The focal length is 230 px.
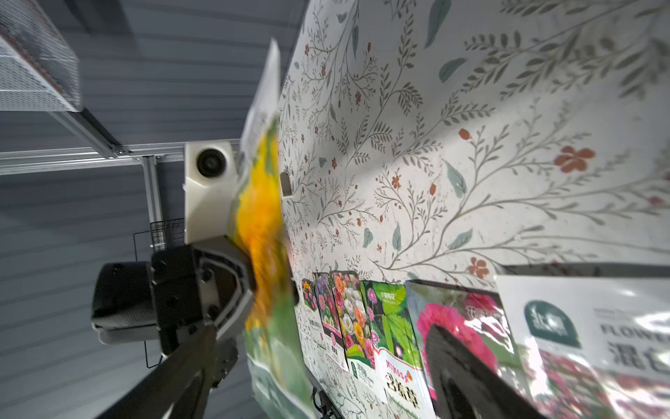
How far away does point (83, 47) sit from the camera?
1.299ft

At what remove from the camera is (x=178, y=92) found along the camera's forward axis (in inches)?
21.66

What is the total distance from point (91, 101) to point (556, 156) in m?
0.763

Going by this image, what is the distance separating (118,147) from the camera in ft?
2.275

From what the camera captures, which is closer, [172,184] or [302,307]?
[302,307]

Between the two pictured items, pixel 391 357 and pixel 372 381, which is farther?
pixel 372 381

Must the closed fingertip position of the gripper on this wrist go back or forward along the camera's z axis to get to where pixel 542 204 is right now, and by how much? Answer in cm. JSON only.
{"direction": "forward", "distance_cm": 4.3}

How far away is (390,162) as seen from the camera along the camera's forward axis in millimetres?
255

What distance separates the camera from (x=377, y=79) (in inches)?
9.88

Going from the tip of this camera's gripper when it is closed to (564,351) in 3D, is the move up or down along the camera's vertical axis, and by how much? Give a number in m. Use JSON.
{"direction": "down", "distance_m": 0.031}

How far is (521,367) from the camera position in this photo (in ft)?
0.533

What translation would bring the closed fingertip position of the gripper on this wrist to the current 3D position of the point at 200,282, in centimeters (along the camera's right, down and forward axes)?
(-8.4, -0.2, 6.3)

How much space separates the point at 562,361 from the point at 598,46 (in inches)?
6.33

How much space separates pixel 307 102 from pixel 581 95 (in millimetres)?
373

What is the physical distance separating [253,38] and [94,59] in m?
0.286

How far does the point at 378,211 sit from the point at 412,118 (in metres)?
0.108

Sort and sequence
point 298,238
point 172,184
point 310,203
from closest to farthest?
point 310,203 < point 298,238 < point 172,184

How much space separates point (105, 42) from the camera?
399 mm

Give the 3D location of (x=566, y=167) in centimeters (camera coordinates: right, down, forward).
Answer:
(13.1, -1.9, 12.7)

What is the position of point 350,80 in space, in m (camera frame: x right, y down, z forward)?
(0.033, -0.148, 0.298)

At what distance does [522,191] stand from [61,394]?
101.3 cm

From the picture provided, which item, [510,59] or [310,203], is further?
[310,203]

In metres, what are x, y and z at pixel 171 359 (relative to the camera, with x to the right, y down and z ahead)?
(-0.050, 0.048, 0.078)

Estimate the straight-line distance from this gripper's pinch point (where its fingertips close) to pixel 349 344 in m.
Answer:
0.375

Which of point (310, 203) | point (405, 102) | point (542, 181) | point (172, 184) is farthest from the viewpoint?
point (172, 184)

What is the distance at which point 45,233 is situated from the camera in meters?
0.634

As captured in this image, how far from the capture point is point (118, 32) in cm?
39.0
